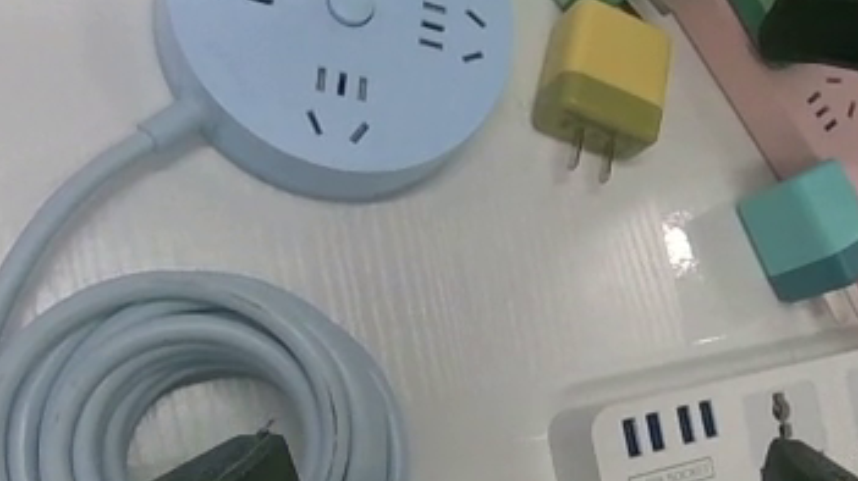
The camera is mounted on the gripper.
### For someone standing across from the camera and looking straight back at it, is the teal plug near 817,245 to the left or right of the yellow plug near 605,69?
left

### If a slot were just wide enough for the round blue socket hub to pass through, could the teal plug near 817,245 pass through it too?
yes

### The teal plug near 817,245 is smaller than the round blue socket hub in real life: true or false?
true

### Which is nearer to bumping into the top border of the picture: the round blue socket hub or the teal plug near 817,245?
the round blue socket hub

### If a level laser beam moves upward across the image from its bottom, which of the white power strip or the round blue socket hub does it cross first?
the white power strip

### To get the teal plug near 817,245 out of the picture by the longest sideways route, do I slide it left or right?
left

